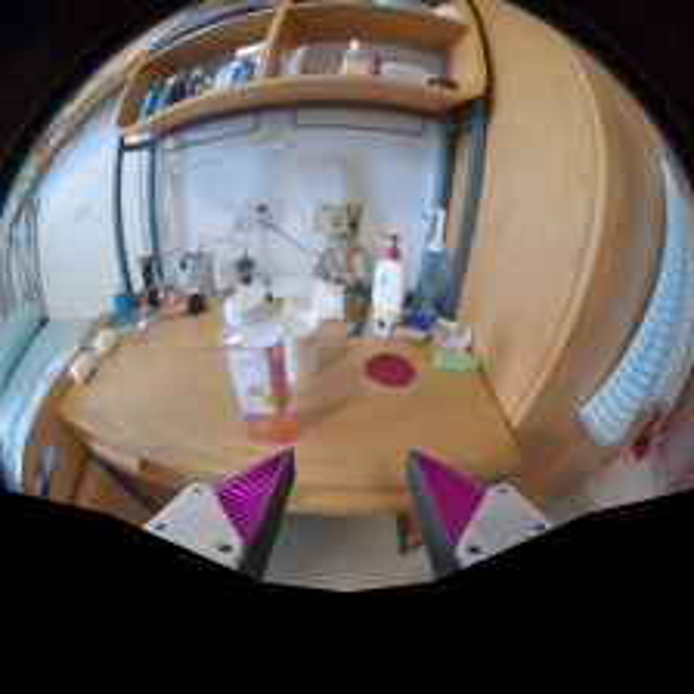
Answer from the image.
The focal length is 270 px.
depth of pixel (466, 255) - 52cm
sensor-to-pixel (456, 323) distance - 57cm
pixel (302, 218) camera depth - 66cm
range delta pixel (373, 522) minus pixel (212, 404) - 47cm
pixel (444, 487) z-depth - 11cm
